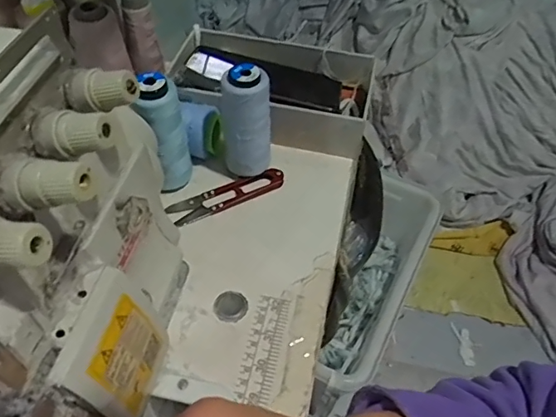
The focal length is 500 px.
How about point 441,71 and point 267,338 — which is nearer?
point 267,338

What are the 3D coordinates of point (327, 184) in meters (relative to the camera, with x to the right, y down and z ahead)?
(0.048, -0.023, 0.490)

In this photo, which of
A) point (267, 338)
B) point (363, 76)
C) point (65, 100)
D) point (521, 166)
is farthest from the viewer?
point (521, 166)

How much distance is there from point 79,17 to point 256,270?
0.288 meters

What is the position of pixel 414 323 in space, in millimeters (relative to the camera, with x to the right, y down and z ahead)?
(346, 291, 1270)

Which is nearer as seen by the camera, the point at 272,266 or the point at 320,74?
the point at 272,266

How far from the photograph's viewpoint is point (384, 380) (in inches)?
46.26

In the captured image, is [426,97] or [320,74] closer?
[320,74]

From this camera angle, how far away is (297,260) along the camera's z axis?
1.421ft

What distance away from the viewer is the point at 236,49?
1.854 ft

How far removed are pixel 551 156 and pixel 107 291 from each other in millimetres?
1475

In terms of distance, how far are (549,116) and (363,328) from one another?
0.879 meters

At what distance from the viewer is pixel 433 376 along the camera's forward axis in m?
1.211

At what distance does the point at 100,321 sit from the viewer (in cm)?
27.3

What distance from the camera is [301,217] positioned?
46.3 centimetres

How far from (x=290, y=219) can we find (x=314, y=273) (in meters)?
0.062

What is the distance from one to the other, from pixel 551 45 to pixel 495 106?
0.238m

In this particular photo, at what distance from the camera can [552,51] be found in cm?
140.8

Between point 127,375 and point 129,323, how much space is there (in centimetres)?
2.9

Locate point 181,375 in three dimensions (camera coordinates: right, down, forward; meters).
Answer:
(-0.070, 0.120, 0.362)

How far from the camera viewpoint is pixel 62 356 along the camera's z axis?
0.257 meters

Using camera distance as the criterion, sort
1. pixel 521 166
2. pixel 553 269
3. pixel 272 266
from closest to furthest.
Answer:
1. pixel 272 266
2. pixel 553 269
3. pixel 521 166

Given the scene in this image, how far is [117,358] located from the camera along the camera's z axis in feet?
0.938
